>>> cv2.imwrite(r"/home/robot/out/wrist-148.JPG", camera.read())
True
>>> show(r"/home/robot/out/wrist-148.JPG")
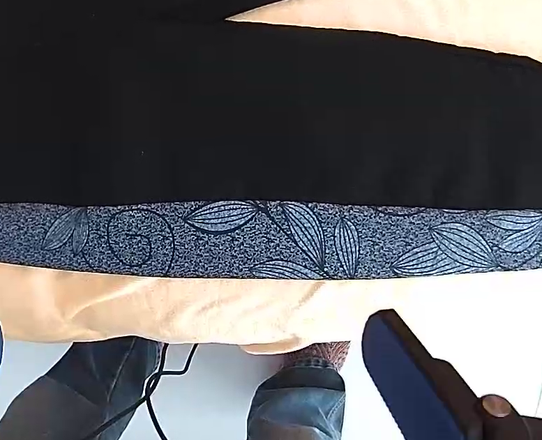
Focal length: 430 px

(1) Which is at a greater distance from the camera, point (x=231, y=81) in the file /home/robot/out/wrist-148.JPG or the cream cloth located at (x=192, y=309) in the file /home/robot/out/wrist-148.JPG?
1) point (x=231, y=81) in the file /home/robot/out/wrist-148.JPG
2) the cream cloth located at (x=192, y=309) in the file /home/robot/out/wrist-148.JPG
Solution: 2
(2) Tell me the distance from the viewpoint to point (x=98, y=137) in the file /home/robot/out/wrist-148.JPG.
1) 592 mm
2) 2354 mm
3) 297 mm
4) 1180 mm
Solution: 3
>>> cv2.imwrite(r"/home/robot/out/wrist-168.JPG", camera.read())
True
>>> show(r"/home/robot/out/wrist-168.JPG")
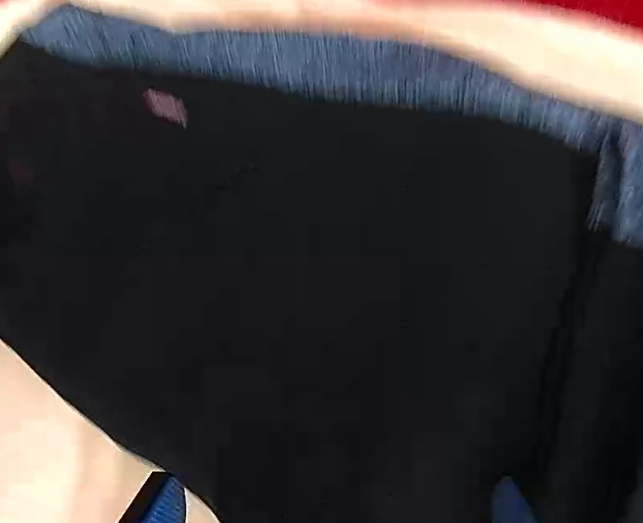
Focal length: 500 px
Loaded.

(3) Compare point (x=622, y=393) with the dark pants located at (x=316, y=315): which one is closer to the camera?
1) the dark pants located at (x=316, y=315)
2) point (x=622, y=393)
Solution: 2
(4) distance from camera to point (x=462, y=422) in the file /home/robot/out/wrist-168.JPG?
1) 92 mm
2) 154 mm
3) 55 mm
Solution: 2
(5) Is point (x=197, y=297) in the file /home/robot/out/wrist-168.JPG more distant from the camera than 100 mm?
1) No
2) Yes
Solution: 2
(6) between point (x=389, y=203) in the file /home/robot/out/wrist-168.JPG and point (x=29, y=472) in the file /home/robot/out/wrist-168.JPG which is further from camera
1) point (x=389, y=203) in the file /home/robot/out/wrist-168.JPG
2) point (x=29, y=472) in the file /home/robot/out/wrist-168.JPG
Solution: 2
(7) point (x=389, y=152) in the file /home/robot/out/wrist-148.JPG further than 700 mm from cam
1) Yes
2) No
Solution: 2
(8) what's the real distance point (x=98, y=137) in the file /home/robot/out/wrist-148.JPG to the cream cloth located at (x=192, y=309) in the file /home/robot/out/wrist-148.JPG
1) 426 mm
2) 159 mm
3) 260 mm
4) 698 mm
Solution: 2
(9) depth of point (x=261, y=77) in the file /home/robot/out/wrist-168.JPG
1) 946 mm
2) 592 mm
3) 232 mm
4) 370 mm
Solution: 3
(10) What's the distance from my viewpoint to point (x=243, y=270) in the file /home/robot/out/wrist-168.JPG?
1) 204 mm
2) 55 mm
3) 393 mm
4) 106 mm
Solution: 1
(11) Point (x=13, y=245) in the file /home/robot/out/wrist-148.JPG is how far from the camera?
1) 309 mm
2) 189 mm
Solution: 1
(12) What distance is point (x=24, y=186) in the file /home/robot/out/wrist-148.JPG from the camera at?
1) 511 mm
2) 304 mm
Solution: 2
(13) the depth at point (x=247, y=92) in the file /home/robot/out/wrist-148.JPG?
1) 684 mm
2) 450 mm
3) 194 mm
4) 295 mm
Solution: 4
